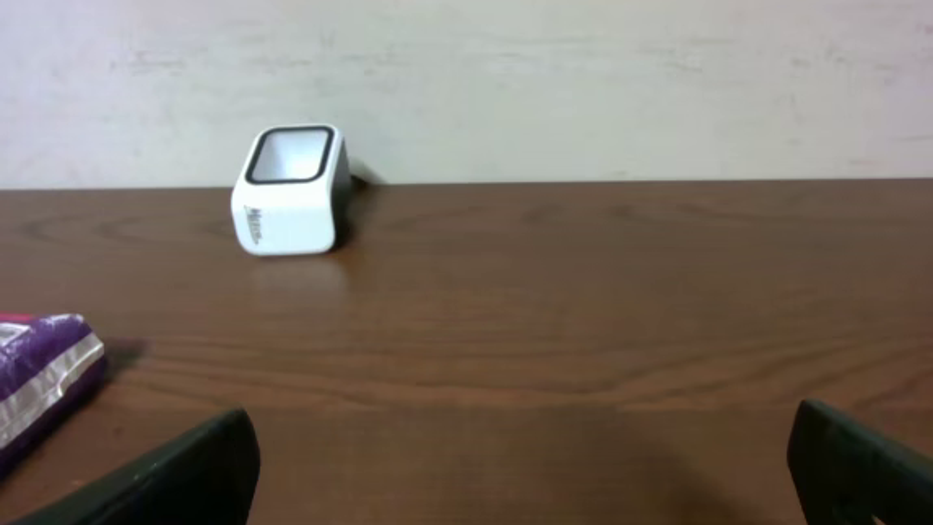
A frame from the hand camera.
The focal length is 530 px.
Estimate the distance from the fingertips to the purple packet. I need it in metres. ~0.347 m
